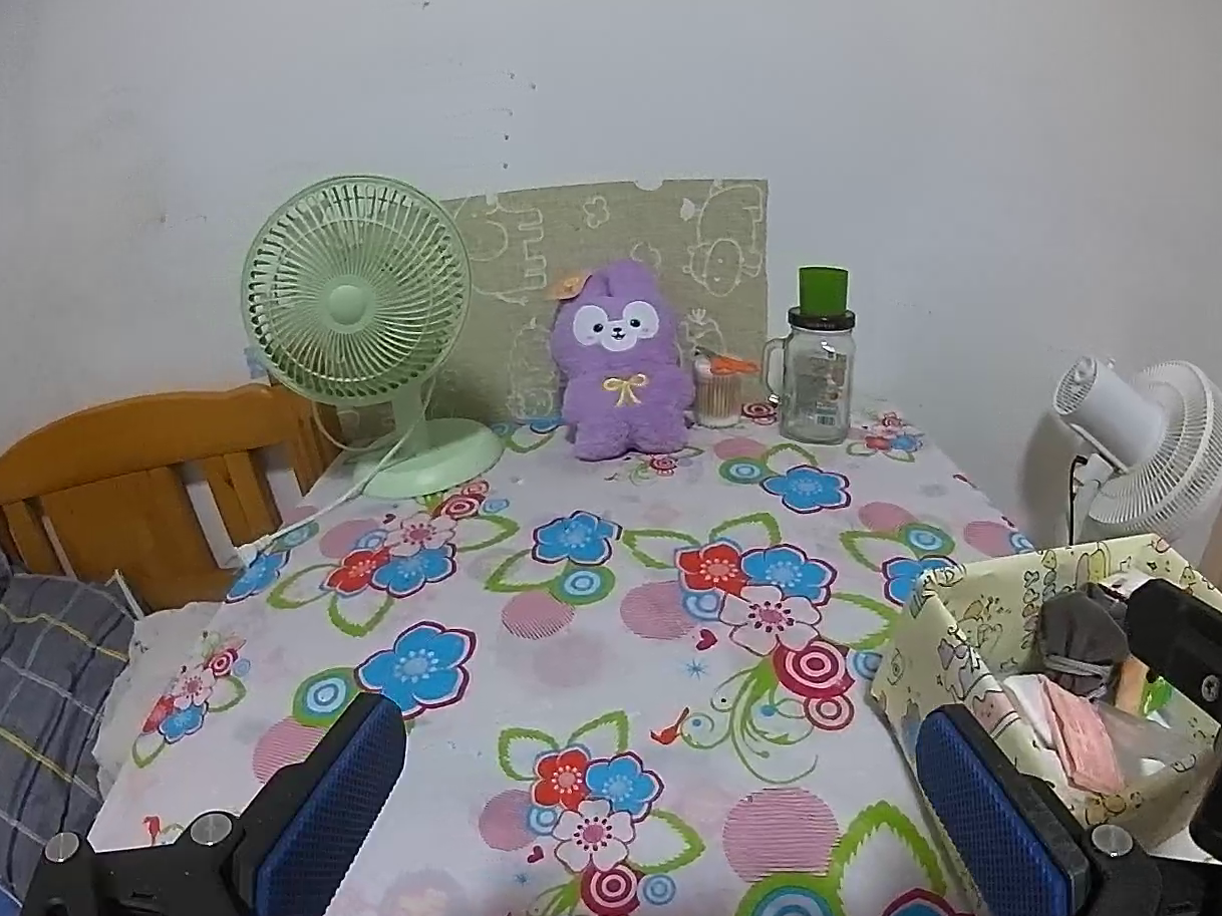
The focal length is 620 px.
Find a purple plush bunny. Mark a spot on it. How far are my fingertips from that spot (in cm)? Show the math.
Where the fingertips would meet: at (656, 684), depth ~ 13.1 cm
Purple plush bunny: at (613, 339), depth ~ 61.9 cm
Ahead = object depth - fingertip depth = 61.9 - 13.1 = 48.8 cm
Right of the fingertips ~ -4.5 cm
Down from the fingertips ~ -22.4 cm
Straight-line distance = sqrt(ahead**2 + right**2 + down**2) = sqrt(48.8**2 + (-4.5)**2 + (-22.4)**2) = 53.9 cm
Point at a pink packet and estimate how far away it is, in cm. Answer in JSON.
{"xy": [1088, 756], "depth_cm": 21.4}
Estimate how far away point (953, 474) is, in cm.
58.4
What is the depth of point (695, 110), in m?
0.588
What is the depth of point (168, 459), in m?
0.680
